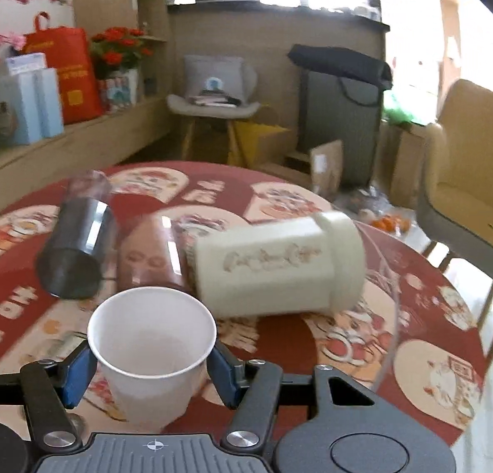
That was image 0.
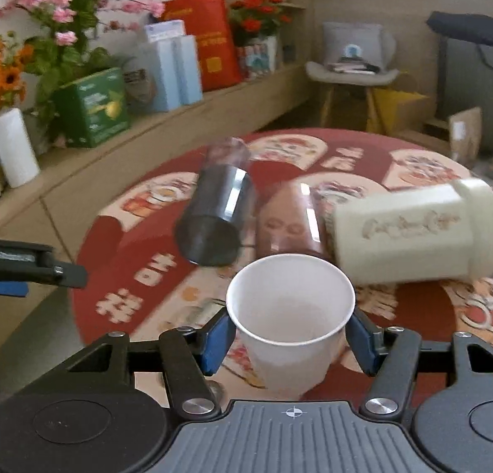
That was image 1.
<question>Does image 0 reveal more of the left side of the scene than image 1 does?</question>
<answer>no</answer>
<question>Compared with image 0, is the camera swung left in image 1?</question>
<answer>yes</answer>
